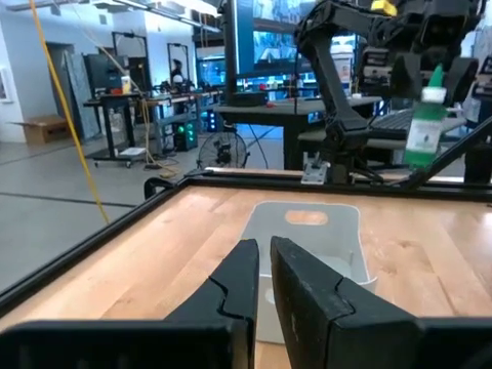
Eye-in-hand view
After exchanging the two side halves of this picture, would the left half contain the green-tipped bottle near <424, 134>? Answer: Yes.
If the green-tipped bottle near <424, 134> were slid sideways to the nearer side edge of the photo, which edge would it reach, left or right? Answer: Right.
